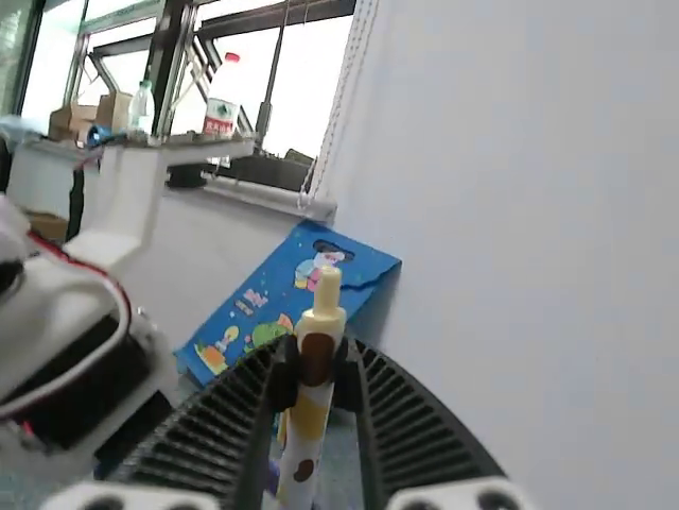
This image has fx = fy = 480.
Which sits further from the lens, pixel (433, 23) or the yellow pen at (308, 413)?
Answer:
pixel (433, 23)
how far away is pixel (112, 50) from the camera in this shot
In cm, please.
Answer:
196 cm
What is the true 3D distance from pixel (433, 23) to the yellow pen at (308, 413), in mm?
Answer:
590 mm
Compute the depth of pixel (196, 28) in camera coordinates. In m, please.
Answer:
1.52 m
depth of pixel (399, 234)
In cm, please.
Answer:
60 cm
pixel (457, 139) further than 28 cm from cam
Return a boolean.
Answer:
true
